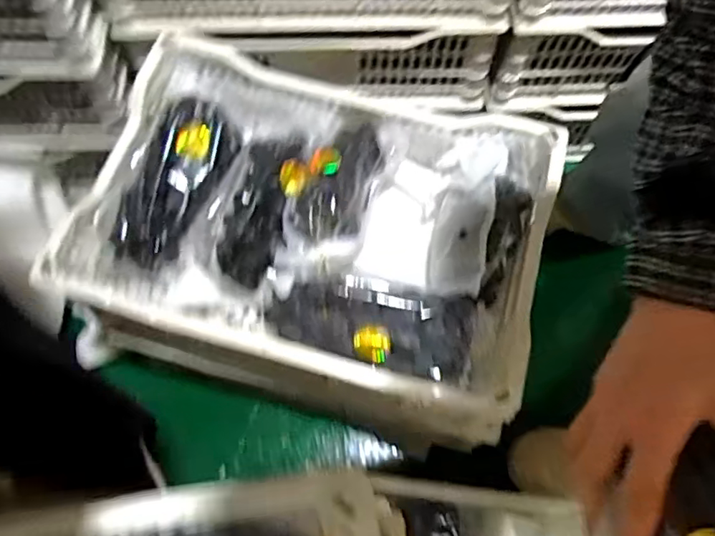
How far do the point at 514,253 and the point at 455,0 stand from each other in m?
0.33

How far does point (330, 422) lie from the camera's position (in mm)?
860

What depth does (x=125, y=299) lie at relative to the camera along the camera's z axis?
588mm

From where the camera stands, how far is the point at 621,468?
0.31m

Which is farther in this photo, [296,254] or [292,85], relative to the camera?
[292,85]

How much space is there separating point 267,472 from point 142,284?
0.32 meters

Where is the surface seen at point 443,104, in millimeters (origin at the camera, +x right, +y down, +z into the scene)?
(132, -251, 877)

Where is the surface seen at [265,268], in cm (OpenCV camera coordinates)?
(-10.8, 0.0, 67.2)

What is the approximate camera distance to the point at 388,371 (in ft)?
1.94

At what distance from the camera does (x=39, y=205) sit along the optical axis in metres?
0.88

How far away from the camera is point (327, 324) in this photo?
0.64 m

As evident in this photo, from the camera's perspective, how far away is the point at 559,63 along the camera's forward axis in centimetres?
82.0

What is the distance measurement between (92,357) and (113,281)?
0.22 m

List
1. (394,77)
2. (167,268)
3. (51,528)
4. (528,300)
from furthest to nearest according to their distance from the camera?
(394,77), (167,268), (528,300), (51,528)

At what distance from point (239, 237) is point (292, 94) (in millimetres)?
208

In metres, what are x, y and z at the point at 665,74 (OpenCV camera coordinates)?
(0.173, -0.108, 0.320)

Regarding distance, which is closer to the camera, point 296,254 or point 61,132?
point 296,254

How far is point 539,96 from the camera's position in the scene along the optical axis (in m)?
0.88

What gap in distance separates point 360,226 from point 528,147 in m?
0.23

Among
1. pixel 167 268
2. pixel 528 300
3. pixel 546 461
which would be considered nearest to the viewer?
pixel 528 300

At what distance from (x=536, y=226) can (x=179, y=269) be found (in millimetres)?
421

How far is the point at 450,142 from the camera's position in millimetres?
701

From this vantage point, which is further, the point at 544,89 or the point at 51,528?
the point at 544,89
